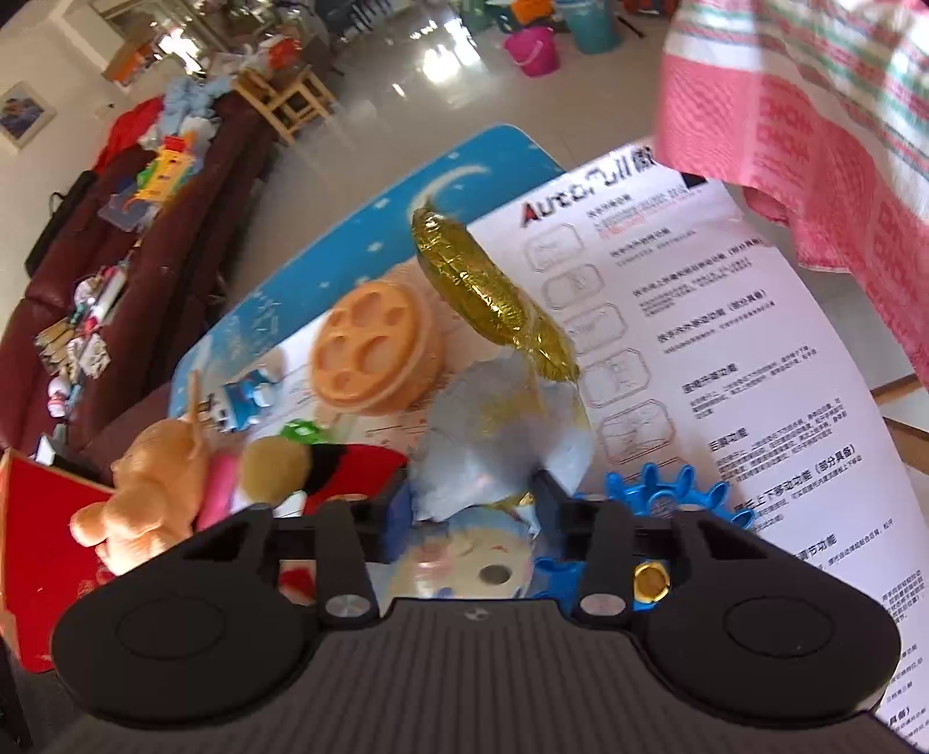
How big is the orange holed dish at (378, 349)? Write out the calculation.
Real span ≈ 9.5 cm
Opposite edges: (348, 412), (412, 289)
Span in the image = sqrt((412 - 348)^2 + (412 - 289)^2) = 139 px
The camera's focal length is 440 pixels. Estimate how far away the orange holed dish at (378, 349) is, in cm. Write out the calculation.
Distance = focal length * real span / span in the image = 440 * 9.5 / 139 = 30.1 cm
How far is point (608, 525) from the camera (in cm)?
8.0
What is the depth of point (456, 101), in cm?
152.6
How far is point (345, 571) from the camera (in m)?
0.064
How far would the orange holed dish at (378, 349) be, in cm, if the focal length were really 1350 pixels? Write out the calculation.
Distance = focal length * real span / span in the image = 1350 * 9.5 / 139 = 92.3 cm
